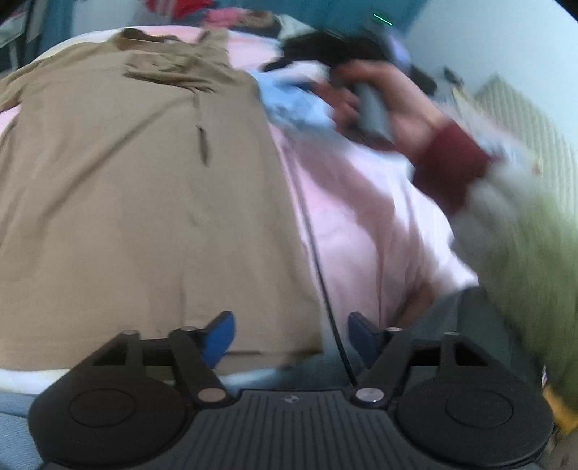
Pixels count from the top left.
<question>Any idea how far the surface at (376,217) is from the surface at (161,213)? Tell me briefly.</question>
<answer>Measured point to point, the surface at (376,217) and the surface at (161,213) are 25.1 cm apart.</answer>
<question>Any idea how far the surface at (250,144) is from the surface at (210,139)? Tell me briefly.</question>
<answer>Measured point to point, the surface at (250,144) and the surface at (210,139) are 5.0 cm apart.</answer>
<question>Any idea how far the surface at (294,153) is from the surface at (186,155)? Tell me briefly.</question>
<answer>Measured point to point, the surface at (294,153) and the surface at (186,155) are 13.7 cm apart.</answer>
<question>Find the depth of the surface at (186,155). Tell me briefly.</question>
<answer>From where the picture was taken, the surface at (186,155) is about 24.2 cm away.</answer>
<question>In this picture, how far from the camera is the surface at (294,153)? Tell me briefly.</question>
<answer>The surface at (294,153) has a depth from the camera of 32.1 cm.</answer>
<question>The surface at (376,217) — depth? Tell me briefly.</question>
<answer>The depth of the surface at (376,217) is 32.9 cm.</answer>
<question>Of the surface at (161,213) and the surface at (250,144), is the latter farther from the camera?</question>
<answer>Yes</answer>
